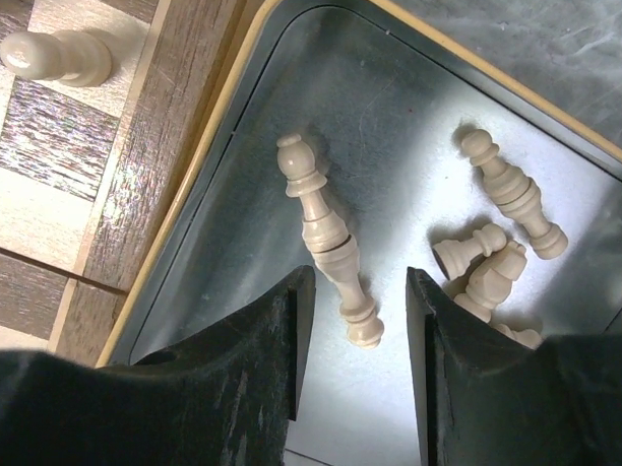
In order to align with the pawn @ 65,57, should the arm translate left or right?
Left, that's it.

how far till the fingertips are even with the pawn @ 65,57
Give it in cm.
The pawn @ 65,57 is 2.2 cm ahead.

